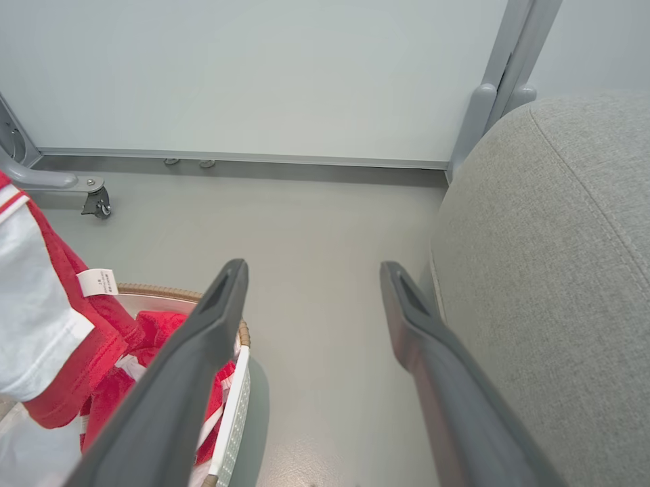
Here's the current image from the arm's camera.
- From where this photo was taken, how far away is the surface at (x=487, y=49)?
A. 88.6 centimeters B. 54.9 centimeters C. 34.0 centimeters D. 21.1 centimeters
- B
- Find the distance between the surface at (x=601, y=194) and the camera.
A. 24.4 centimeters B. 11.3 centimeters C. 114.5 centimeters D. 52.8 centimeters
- A
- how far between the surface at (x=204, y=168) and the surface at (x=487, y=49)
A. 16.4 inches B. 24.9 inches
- B
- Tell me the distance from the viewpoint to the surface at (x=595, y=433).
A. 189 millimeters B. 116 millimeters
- A
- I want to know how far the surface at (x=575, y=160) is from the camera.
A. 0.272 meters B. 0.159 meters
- A
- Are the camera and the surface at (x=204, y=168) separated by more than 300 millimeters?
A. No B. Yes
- B
